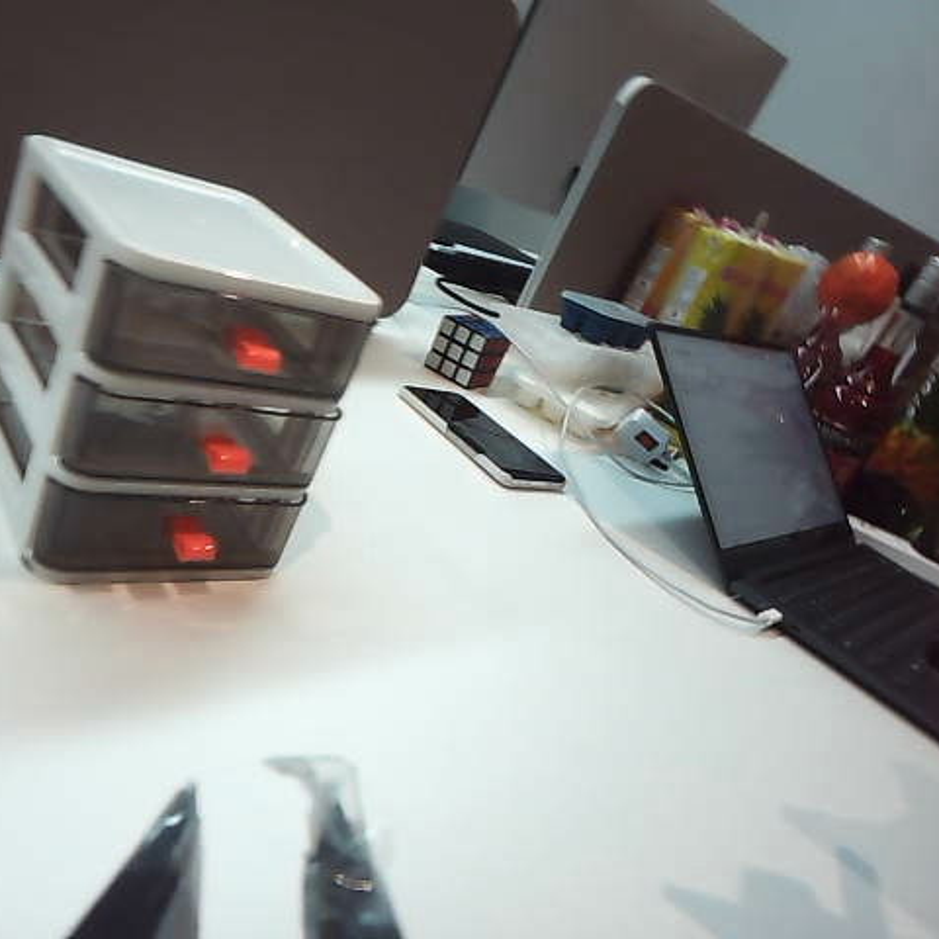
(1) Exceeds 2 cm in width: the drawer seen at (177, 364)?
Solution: Yes.
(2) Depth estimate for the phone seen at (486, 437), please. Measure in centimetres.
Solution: About 78.6 cm.
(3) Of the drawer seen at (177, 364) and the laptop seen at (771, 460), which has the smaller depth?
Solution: The drawer.
